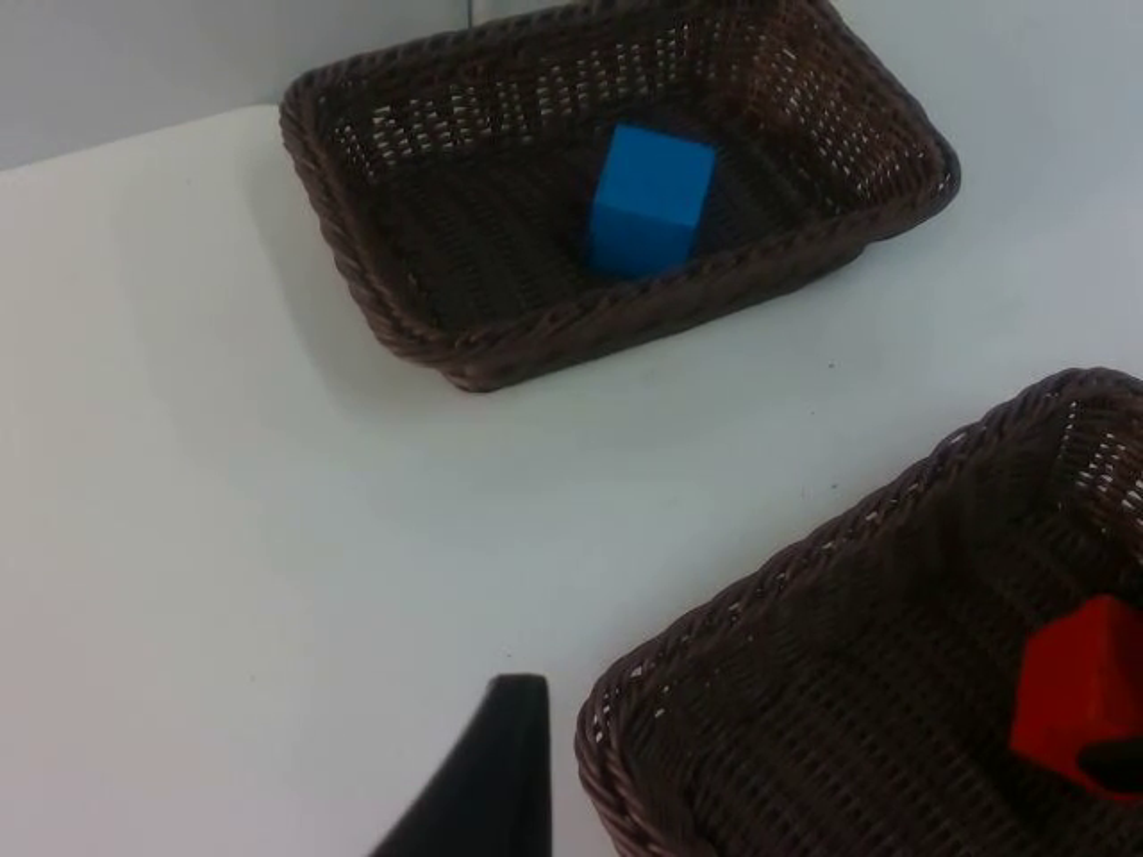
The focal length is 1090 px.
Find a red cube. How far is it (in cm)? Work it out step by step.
Location: (1076, 693)
Endpoints: (1076, 611), (1076, 782)
Span in pixels = 782 - 611 = 171 px
Actual span: about 6.3 cm
Distance from the camera = focal length * actual span / span in pixels = 1090 * 6.3 / 171 = 40.2 cm
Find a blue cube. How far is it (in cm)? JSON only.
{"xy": [652, 199], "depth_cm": 50.5}
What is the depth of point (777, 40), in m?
0.60
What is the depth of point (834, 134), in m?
0.58
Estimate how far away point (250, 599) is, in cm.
46.2
